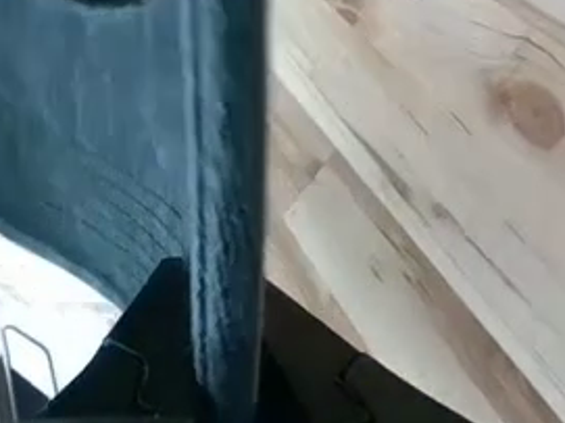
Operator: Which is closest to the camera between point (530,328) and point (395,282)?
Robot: Point (530,328).
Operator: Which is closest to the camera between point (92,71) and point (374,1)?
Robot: Point (92,71).
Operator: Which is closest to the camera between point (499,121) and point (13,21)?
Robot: Point (13,21).
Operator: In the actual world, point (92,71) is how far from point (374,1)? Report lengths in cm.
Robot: Approx. 21.4cm.
